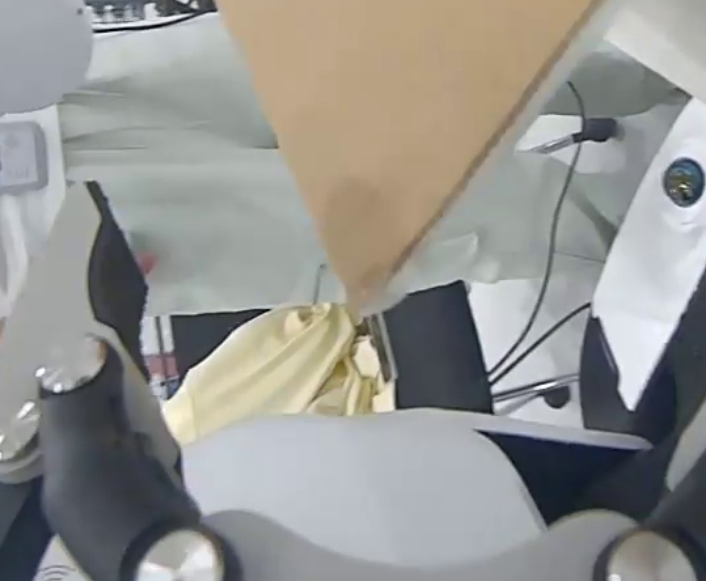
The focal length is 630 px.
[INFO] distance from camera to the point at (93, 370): 9 cm
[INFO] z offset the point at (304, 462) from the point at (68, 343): 26 cm
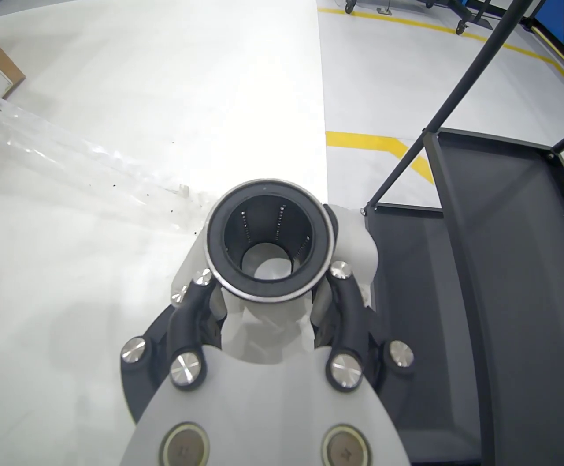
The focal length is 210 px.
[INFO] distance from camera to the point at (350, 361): 6 cm
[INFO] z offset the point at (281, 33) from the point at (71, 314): 12 cm
